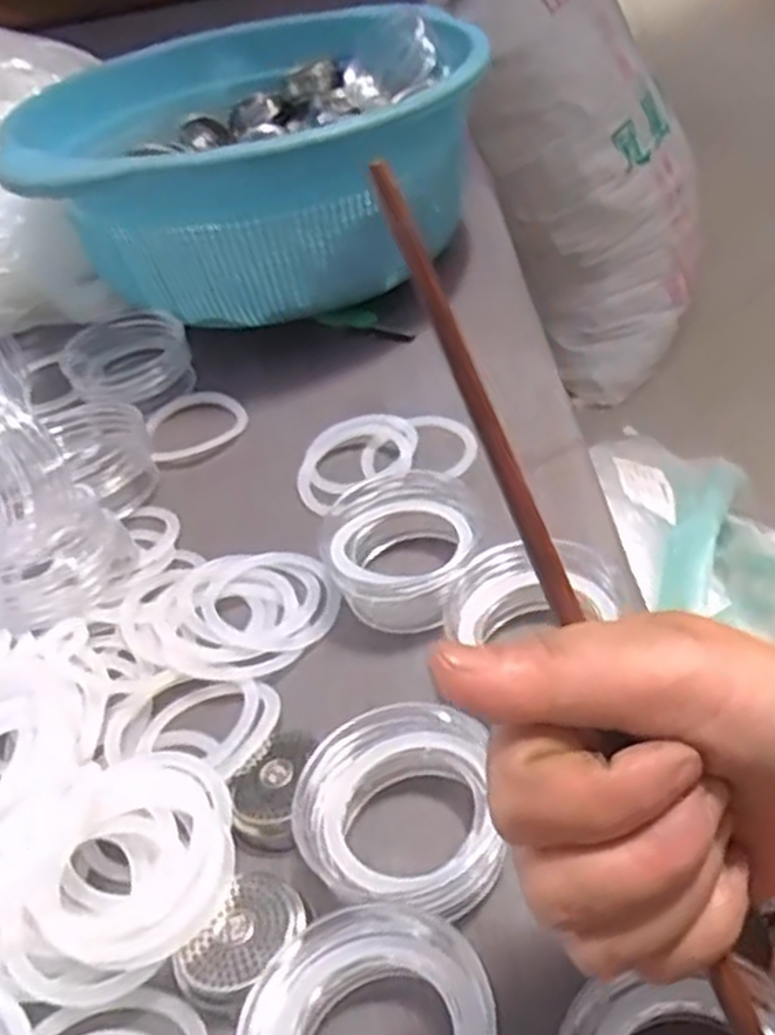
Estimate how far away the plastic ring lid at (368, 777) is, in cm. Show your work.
Edges: (421, 703), (421, 914)
True size ~ 7.0 cm
Size in the image = 914 - 703 = 211 px
Focal length ~ 940 px
Depth = focal length * true size / size in the image = 940 * 7.0 / 211 = 31.2 cm
